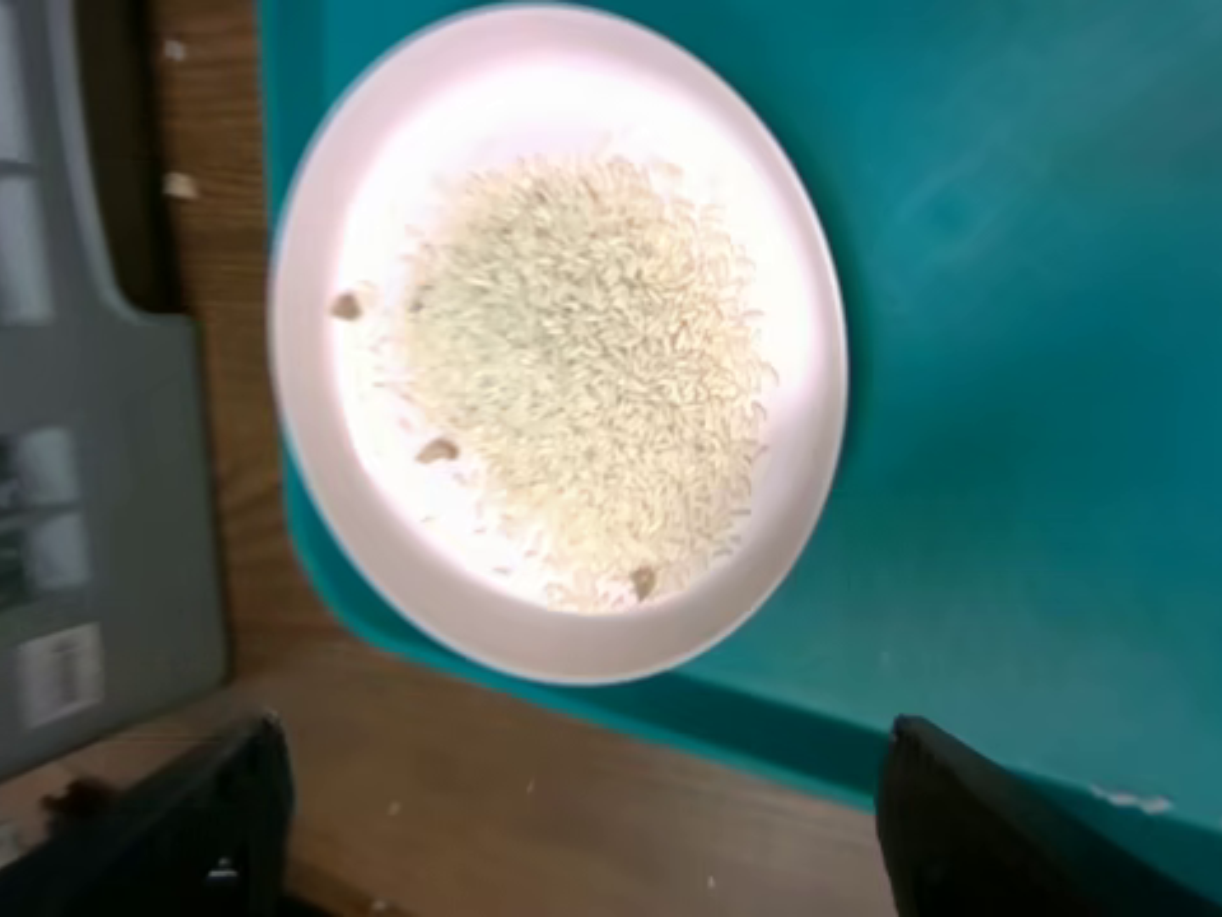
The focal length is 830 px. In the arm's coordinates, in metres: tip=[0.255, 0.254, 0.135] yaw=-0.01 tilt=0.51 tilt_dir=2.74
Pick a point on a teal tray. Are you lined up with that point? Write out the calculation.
Teal tray: pixel (1093, 584)
Going straight down, the gripper lands at: (814, 493)
Offset right in the image ≈ 0.062 m
Offset up in the image ≈ -0.017 m
Image right, in the arm's axes = (cos(yaw), sin(yaw)) = (cos(-0.01), sin(-0.01)) = (1.000, -0.010)
Image up, in the arm's axes = (-sin(yaw), cos(yaw)) = (0.010, 1.000)
Move = offset right × image right + offset up × image up = 0.062 × (1.000, -0.010) + (-0.017) × (0.010, 1.000) = (0.062, -0.018) m
New position = tip + move = (0.255, 0.254) + (0.062, -0.018) = (0.317, 0.236) m
Distance to move = √(0.062² + (-0.018)²) = 0.065 m
Lined up (within 0.02 m)? 0.065 ≥ 0.02, so no
